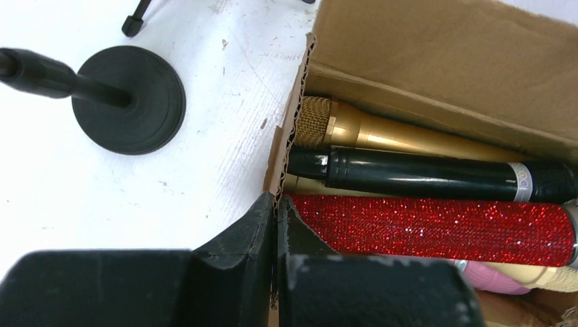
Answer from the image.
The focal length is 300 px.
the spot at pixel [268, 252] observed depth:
107 millimeters.
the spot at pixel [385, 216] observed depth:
185 millimeters.
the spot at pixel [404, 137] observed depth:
221 millimeters.
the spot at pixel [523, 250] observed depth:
176 millimeters.
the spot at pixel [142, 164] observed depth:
312 millimeters.
